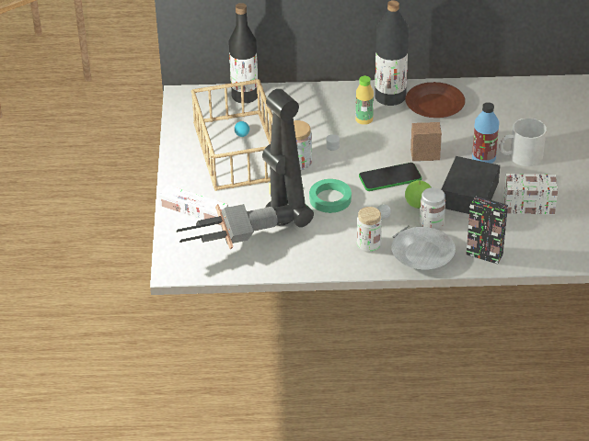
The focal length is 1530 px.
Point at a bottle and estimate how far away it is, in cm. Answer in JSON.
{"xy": [486, 135], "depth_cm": 403.0}
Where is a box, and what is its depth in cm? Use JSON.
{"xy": [487, 230], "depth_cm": 374.7}
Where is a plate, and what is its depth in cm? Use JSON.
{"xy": [434, 99], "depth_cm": 430.9}
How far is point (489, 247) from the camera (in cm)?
378.0
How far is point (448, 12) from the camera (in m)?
4.313
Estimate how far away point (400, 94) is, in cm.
428.2
